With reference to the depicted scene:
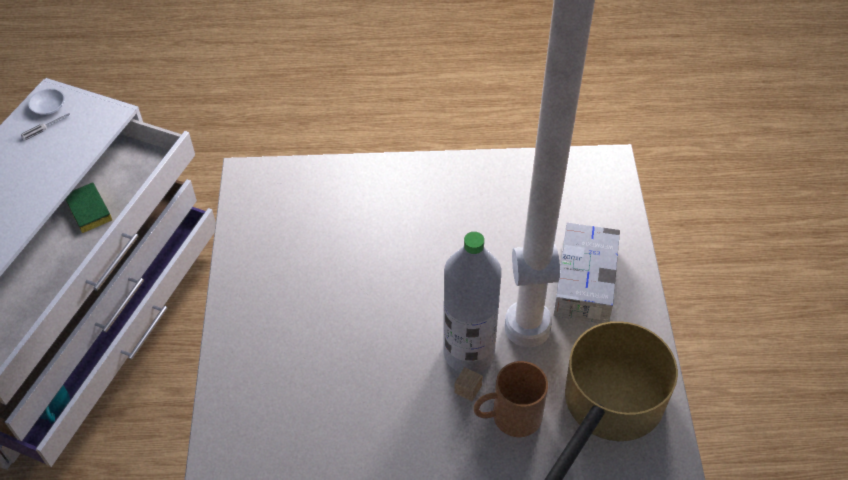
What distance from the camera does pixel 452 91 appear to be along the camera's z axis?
316.0cm

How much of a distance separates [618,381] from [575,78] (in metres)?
0.633

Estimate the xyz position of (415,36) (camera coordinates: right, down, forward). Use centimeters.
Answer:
(-2.8, -67.7, 332.4)

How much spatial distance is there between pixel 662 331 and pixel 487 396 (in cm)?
36.9

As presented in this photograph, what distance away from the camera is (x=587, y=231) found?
5.873 ft

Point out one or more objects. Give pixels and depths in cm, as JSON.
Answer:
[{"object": "bottle", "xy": [471, 305], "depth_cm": 152.0}, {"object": "mug", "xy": [518, 390], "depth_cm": 164.3}]

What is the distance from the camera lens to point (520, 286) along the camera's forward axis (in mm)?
1618

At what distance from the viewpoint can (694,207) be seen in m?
2.856

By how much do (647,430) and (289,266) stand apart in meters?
0.693

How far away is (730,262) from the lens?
273.4cm

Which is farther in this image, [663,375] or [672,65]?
[672,65]

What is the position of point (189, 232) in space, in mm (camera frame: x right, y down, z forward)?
(-629, -20, 2680)

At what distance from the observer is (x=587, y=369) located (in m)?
1.678

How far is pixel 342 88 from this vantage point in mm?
3174

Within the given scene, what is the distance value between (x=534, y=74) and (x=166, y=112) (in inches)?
46.03

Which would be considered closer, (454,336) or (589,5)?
(589,5)

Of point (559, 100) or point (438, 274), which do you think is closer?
point (559, 100)

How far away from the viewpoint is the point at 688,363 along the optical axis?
254.0 cm
